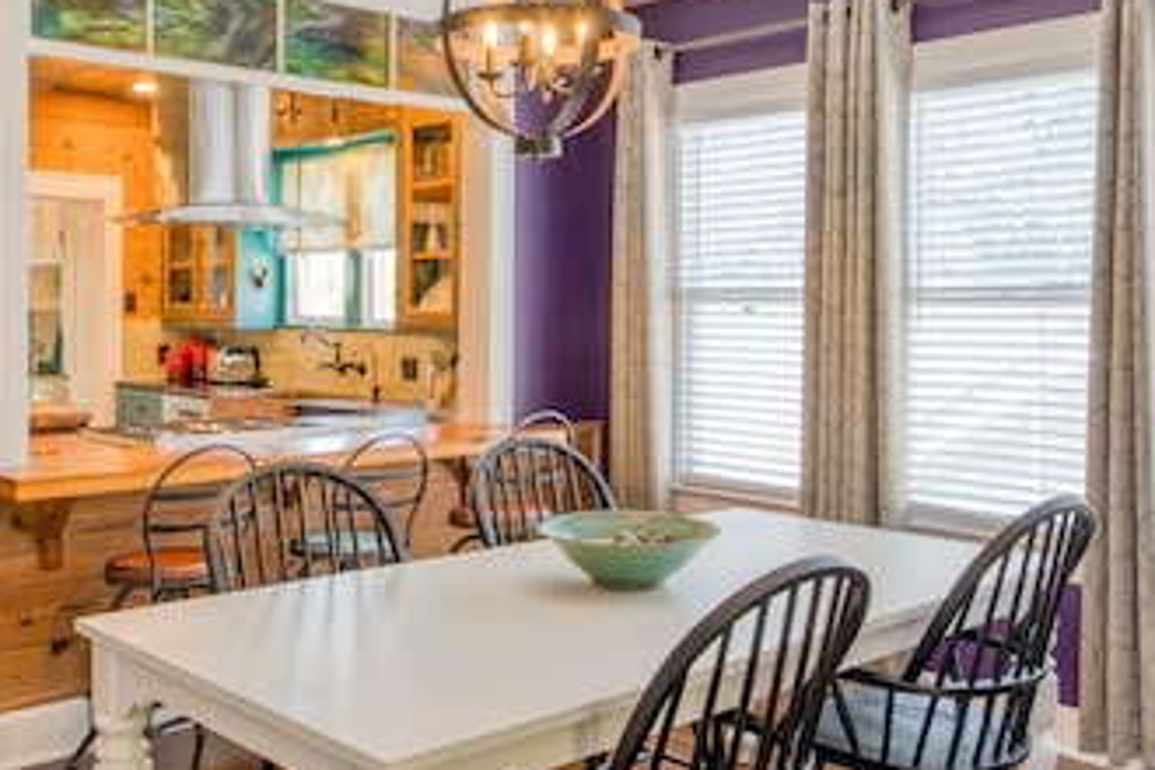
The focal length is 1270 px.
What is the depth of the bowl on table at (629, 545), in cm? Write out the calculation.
Opposite edges: (541, 529), (716, 535)
Actual size: about 35.7 cm
Size in the image = sqrt((716 - 541)^2 + (535 - 529)^2) = 175 px
Distance from the camera = focal length * actual size / size in the image = 1270 * 35.7 / 175 = 259.1 cm
